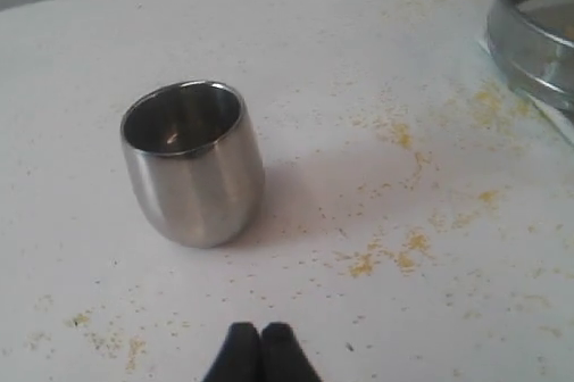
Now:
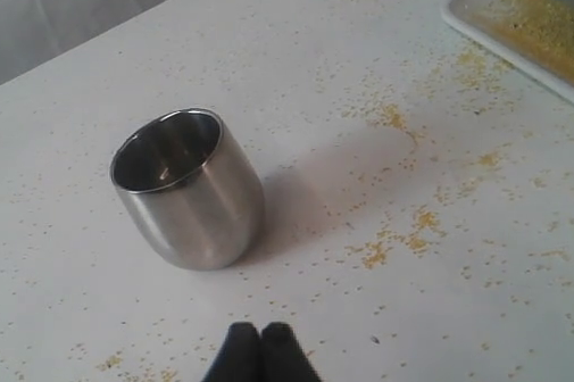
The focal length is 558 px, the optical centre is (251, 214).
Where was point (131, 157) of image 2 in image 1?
[143, 115]
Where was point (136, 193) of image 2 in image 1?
[142, 153]
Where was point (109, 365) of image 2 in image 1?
[76, 323]
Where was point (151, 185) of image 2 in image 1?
[159, 149]
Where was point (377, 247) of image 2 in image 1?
[366, 258]
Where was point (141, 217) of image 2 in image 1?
[141, 180]
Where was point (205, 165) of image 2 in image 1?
[217, 142]
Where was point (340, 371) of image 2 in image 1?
hidden
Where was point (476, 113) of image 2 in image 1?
[484, 150]
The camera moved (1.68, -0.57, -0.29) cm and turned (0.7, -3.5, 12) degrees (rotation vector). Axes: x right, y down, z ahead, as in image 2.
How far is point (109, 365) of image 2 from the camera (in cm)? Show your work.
Match in image 1: (76, 323)
Lens distortion: small
Corrected for the turn = (76, 323) rotated by (-0.7, 3.5, -12) degrees = (139, 358)
Shift in x = 139 - 109 = 30 px
Pixels from centre = 139 - 251 = -112 px
Depth = (focal length × move right - pixels from centre × move ahead) / shift = (558 × 1.68 - (-112) × (-0.29)) / 30 = (937.44 - 32.48) / 30 = 904.96 / 30 = 30.2 cm
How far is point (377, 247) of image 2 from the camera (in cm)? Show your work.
Match in image 1: (366, 258)
Lens distortion: small
Corrected for the turn = (366, 258) rotated by (-0.7, 3.5, -12) degrees = (409, 237)
Shift in x = 409 - 377 = 32 px
Pixels from centre = 409 - 251 = 158 px
Depth = (focal length × move right - pixels from centre × move ahead) / shift = (558 × 1.68 - 158 × (-0.29)) / 32 = (937.44 - (-45.82)) / 32 = 983.26 / 32 = 30.7 cm
